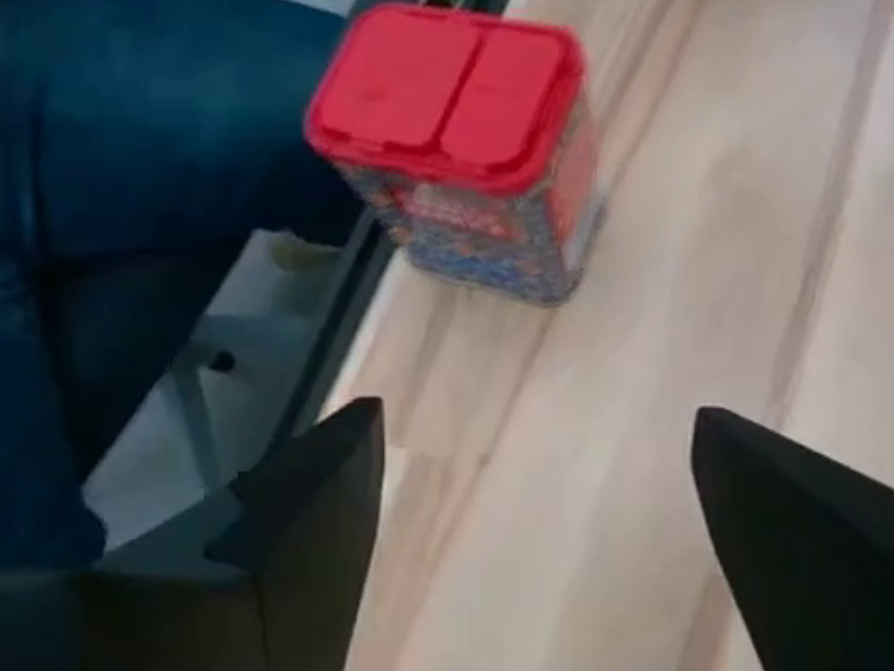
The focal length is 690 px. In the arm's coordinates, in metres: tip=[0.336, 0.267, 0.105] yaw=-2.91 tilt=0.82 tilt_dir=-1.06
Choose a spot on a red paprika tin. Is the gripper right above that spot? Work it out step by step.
Red paprika tin: at (449, 122)
Spot straight below the gripper: (617, 520)
Offset right in the picture ≈ -0.025 m
Offset up in the picture ≈ 0.083 m
Picture right, in the arm's axes = (cos(yaw), sin(yaw)) = (cos(-2.91), sin(-2.91)) = (-0.973, -0.230)
Picture up, in the arm's axes = (-sin(yaw), cos(yaw)) = (0.230, -0.973)
Move = offset right × picture right + offset up × picture up = -0.025 × (-0.973, -0.230) + 0.083 × (0.230, -0.973) = (0.043, -0.075) m
Target = tip + move = (0.336, 0.267) + (0.043, -0.075) = (0.379, 0.192) m
Length of the move = √(0.043² + (-0.075)²) = 0.086 m
Lined up (within 0.02 m)? 0.086 ≥ 0.02, so no
